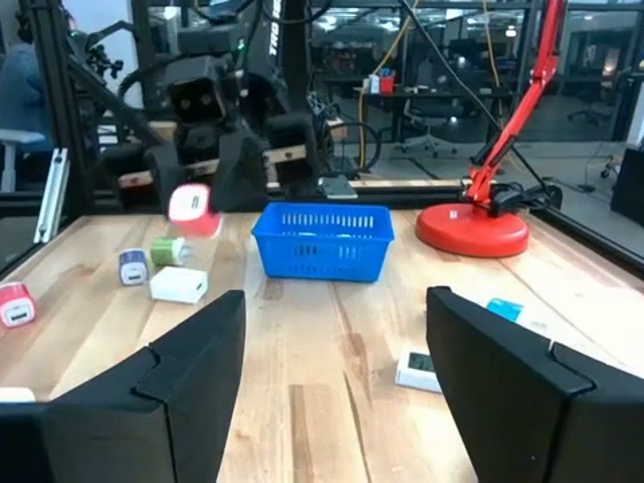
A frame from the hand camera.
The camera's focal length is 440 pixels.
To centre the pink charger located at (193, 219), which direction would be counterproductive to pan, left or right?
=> Right
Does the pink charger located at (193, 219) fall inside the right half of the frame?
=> No
